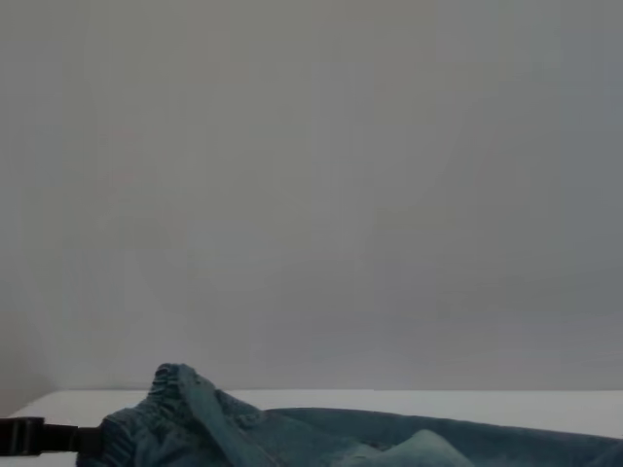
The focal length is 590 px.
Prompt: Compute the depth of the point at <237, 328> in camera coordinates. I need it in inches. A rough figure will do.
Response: around 24 in

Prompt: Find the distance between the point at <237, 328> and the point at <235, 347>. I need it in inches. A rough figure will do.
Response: around 1 in

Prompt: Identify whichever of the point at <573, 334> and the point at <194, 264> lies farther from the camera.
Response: the point at <194, 264>

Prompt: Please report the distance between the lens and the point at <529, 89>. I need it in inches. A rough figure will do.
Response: around 15 in

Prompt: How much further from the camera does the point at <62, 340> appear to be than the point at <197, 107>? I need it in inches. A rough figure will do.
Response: around 10 in

